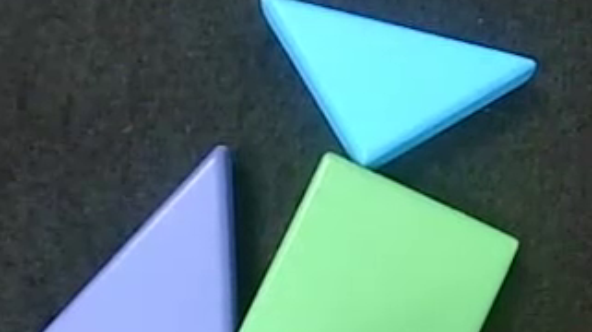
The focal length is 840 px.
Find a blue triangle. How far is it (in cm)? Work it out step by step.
Location: (390, 85)
Endpoints: (365, 165), (400, 26)
Size in pixels = √((400 − 365)² + (165 − 26)²) = 143 px
Actual size ≈ 2.3 cm
Distance from the camera = focal length × actual size ÷ size in pixels = 840 × 2.3 ÷ 143 = 13.5 cm
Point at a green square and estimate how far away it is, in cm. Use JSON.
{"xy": [382, 281], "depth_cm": 13.2}
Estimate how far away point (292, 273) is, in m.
0.133
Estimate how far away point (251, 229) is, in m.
0.143
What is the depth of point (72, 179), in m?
0.144
